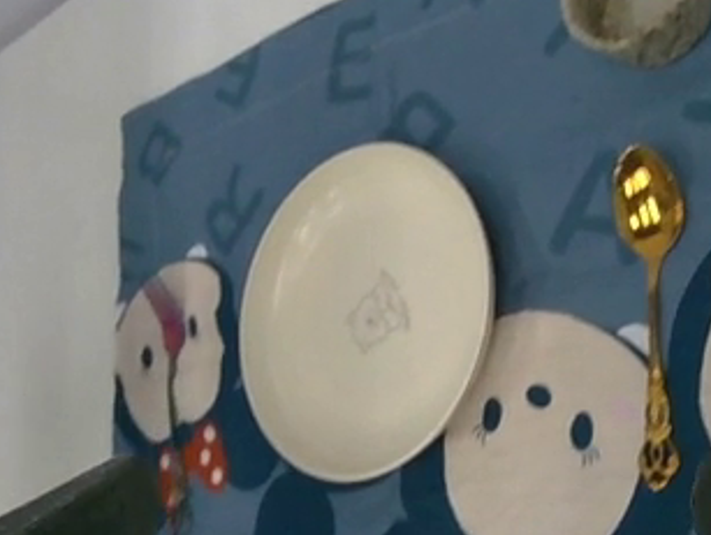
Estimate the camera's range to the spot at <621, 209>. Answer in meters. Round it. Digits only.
0.44
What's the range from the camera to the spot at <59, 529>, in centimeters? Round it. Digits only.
11
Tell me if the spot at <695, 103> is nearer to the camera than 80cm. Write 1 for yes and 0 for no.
1
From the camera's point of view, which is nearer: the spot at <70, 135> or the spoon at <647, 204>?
spoon at <647, 204>
